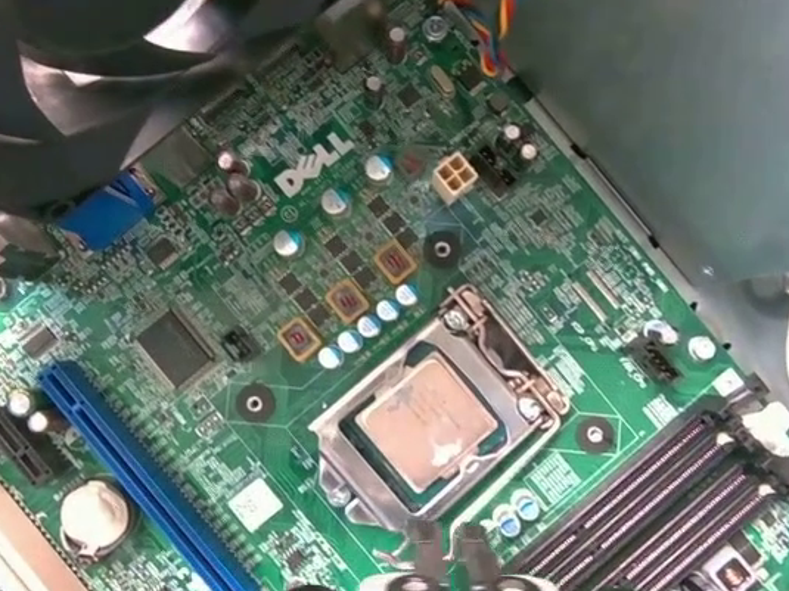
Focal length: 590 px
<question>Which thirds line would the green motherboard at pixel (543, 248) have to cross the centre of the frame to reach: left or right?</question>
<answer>Left.</answer>
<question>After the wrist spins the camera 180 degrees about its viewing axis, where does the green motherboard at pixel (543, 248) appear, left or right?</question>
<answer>Left.</answer>
